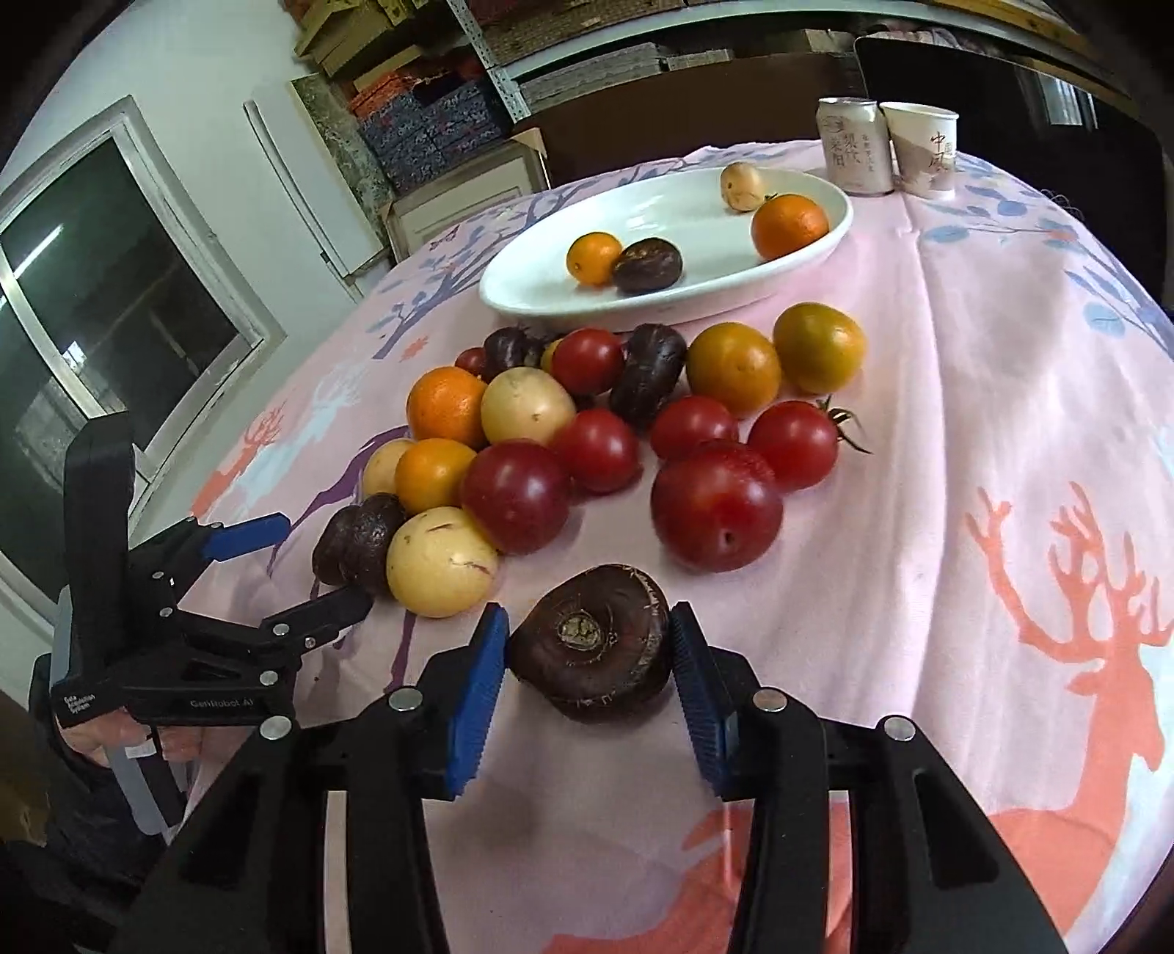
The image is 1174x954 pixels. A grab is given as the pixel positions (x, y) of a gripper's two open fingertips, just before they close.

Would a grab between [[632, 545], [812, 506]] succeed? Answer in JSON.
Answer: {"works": true}

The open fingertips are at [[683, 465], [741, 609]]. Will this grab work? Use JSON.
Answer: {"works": true}

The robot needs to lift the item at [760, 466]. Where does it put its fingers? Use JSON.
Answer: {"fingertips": [[624, 489], [838, 567]]}

